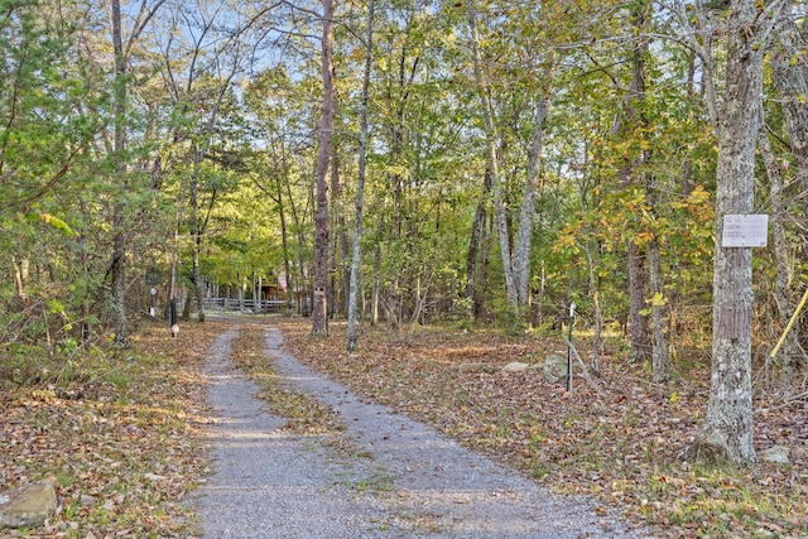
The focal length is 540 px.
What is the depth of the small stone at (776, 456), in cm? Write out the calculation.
Opposite edges: (760, 454), (789, 455)
Actual span ≈ 27.0 cm
Span in pixels = √((789 − 760)² + (455 − 454)²) = 29 px
Depth = focal length × actual span ÷ span in pixels = 540 × 27.0 ÷ 29 = 502.8 cm
